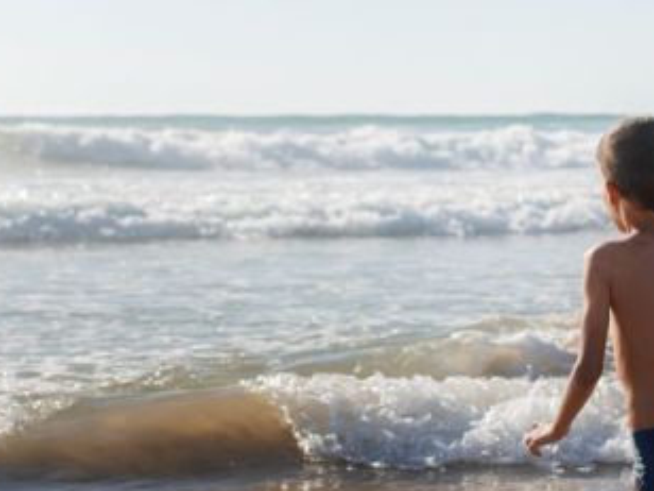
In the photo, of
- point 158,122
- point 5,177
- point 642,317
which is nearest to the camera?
point 642,317

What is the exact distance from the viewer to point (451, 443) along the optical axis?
8112mm

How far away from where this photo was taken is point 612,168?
4202mm

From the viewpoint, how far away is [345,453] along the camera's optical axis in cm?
801

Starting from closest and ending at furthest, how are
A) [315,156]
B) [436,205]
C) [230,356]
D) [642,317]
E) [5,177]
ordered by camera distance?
[642,317]
[230,356]
[436,205]
[5,177]
[315,156]

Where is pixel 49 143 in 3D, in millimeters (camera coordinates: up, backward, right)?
(1998, -32709, -5427)

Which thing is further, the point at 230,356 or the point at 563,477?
the point at 230,356

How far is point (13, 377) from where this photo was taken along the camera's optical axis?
9264 mm

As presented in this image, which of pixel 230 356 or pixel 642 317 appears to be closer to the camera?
pixel 642 317

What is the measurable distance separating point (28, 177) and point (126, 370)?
1966cm

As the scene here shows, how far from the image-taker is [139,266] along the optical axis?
16.1 metres

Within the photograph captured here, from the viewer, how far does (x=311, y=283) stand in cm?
1454

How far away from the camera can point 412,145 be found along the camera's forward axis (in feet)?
122

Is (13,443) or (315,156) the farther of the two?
(315,156)

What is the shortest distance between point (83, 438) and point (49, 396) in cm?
92

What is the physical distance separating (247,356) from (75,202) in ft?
37.8

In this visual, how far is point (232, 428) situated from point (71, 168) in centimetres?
2351

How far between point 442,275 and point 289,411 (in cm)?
756

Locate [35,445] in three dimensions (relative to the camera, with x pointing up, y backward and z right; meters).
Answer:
(-0.93, -7.73, -1.36)

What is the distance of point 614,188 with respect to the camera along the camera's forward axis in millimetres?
4224

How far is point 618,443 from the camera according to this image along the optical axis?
810 centimetres

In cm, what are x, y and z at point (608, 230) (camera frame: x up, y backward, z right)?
(19, -2176, 361)

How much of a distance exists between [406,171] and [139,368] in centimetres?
2464
